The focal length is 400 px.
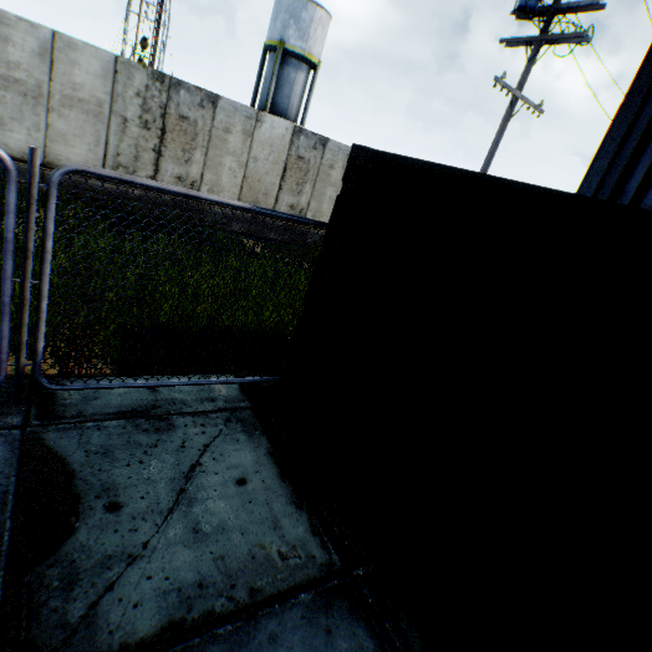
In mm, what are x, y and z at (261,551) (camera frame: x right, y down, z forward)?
(-482, 1678, 3040)

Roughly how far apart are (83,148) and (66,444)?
363 inches

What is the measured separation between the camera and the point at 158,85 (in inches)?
388

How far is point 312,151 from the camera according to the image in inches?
500

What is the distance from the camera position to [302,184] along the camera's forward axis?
42.9 feet

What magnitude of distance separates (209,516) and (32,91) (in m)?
10.5

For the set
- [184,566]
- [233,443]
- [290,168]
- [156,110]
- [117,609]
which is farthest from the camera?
[290,168]

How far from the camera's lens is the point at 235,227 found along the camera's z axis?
1259cm

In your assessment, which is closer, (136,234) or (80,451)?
(80,451)

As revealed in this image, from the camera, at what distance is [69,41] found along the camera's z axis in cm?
867

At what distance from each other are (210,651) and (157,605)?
0.42 m

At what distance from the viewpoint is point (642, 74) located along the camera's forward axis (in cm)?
543

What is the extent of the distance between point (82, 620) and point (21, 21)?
11.2 meters

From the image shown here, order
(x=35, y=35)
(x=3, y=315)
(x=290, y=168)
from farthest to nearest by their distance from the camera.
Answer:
1. (x=290, y=168)
2. (x=35, y=35)
3. (x=3, y=315)

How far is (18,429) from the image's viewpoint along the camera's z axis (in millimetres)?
3334

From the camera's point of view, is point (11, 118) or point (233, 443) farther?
point (11, 118)

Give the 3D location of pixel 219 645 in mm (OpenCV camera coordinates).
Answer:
(-630, 1876, 2425)

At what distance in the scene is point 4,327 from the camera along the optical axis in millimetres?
3211

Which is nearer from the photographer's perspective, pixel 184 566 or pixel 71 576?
pixel 71 576

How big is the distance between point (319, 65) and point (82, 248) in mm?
28510

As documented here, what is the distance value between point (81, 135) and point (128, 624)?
10790mm

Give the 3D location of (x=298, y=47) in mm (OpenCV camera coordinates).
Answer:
(-1978, -19314, 26855)

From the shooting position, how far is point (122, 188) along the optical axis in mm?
10520
